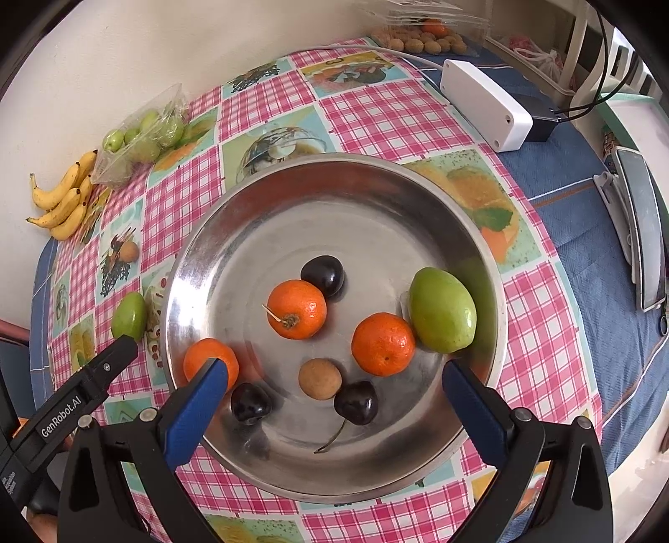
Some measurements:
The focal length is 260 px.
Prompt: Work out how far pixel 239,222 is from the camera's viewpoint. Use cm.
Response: About 19.2 cm

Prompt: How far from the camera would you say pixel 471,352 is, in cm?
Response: About 13.5 cm

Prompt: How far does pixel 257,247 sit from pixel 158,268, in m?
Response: About 0.123 m

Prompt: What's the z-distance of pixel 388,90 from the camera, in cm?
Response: About 22.2 cm

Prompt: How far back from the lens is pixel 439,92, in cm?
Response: About 21.1 cm

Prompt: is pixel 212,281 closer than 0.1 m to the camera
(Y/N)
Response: N

